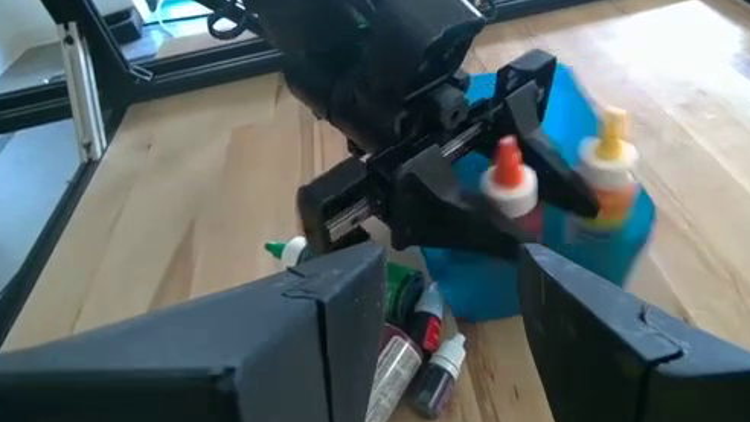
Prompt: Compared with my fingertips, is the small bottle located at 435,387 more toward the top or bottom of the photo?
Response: Bottom.

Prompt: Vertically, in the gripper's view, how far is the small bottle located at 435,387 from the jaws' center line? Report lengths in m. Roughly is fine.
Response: Down by 0.13 m.

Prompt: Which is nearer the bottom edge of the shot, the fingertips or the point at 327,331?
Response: The point at 327,331.

